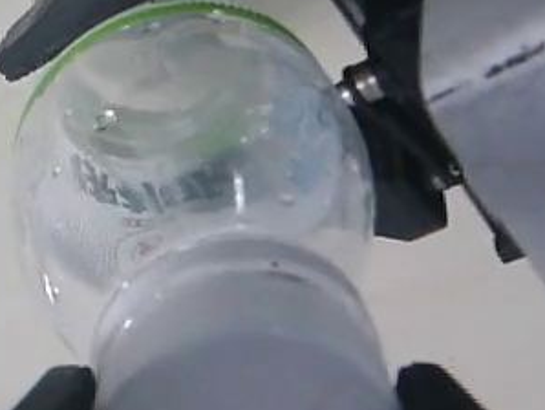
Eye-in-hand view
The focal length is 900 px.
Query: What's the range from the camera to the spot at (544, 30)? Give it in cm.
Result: 10.5 centimeters.
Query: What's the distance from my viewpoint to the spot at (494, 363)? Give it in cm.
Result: 48.7 centimeters.
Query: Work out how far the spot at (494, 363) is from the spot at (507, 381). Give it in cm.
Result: 1.8 centimeters.
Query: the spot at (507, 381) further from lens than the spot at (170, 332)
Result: Yes.
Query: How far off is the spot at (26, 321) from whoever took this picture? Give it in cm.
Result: 35.9 centimeters.
